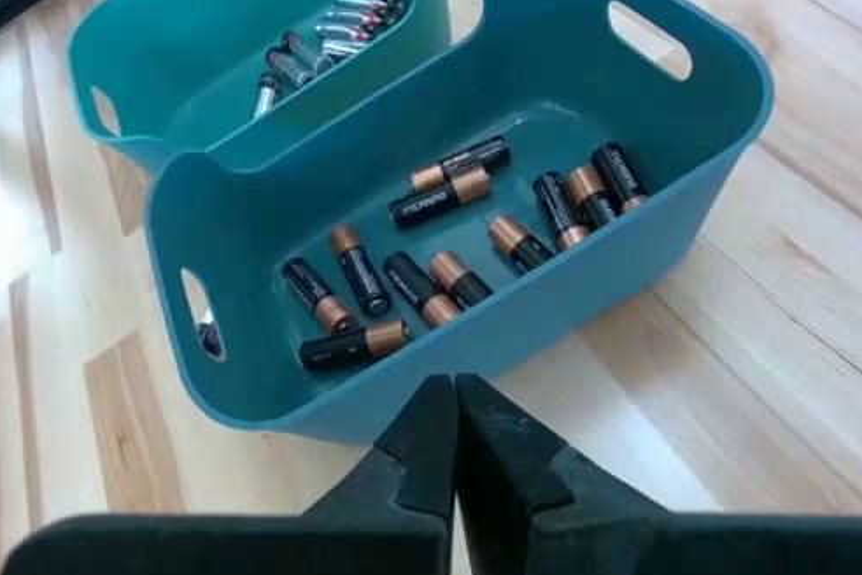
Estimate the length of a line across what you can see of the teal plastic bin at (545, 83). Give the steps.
Real span ≈ 20.2 cm
Edge pixels: (175, 356), (745, 40)
Span in pixels = √((745 - 175)² + (356 - 40)²) = 652 px
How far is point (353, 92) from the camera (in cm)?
29.3
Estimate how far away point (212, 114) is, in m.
0.382
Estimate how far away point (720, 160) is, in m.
0.156
